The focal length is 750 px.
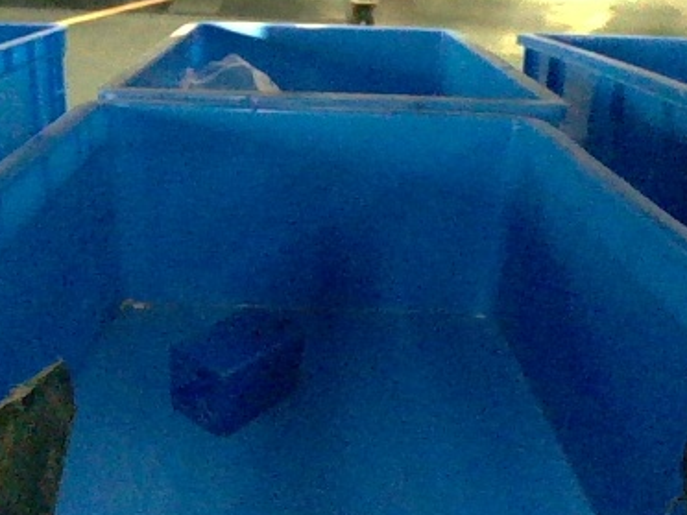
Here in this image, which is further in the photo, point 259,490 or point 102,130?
point 102,130

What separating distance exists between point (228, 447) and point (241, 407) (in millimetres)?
24

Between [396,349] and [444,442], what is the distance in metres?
0.096

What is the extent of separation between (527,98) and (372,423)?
0.887 feet

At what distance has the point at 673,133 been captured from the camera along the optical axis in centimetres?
60.1

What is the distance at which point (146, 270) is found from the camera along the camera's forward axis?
56.0 cm

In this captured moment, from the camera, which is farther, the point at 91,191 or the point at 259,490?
the point at 91,191

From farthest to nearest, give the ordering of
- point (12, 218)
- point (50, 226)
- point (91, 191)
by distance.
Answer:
point (91, 191), point (50, 226), point (12, 218)

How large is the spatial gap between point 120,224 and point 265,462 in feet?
0.729

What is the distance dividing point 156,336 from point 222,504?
169 millimetres

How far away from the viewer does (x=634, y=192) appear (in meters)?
0.382

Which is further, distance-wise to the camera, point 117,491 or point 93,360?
point 93,360

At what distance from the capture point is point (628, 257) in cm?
36.0

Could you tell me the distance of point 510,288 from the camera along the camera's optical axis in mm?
532

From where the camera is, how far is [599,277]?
1.291 feet

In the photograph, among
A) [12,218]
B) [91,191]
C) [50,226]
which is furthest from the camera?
[91,191]

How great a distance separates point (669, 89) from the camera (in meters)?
0.595

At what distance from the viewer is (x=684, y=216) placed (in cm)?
59.7

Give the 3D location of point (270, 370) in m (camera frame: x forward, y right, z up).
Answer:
(0.451, -0.045, -0.068)

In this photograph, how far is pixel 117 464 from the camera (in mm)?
411

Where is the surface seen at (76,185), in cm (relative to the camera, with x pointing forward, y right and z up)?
(45.7, -16.7, 4.5)

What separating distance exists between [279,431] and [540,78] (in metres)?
0.654

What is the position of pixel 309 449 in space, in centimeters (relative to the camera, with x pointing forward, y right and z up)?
(43.4, -2.0, -11.2)
